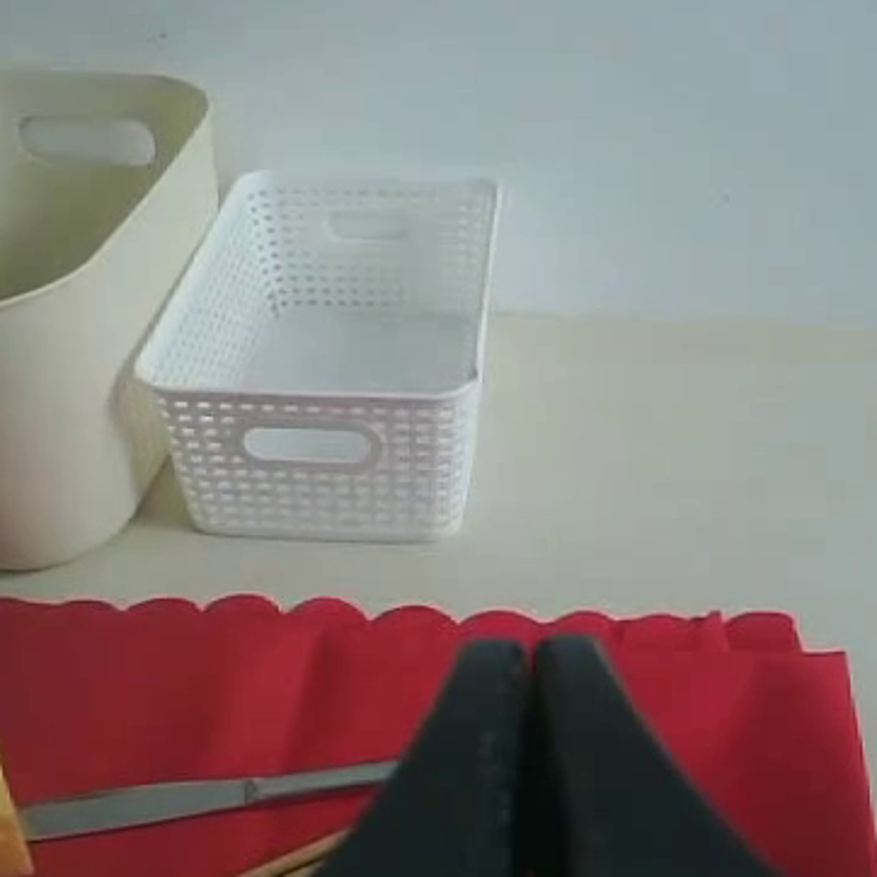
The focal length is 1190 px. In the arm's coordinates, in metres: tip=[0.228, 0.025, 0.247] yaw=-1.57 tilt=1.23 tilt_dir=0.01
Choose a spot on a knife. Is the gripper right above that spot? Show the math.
Knife: pixel (204, 800)
Going straight down, the gripper lands: below the image
Error right in the image ≈ -0.109 m
Error up in the image ≈ 0.170 m
Image right, in the arm's axes = (cos(yaw), sin(yaw)) = (cos(-1.57), sin(-1.57)) = (0.001, -1.000)
Image up, in the arm's axes = (-sin(yaw), cos(yaw)) = (1.000, 0.001)
Move = error right × image right + error up × image up = -0.109 × (0.001, -1.000) + 0.170 × (1.000, 0.001) = (0.170, 0.109) m
New position = tip + move = (0.228, 0.025) + (0.170, 0.109) = (0.398, 0.134) m
Length of the move = √(0.170² + 0.109²) = 0.202 m
Lined up (within 0.02 m)? 0.202 ≥ 0.02, so no
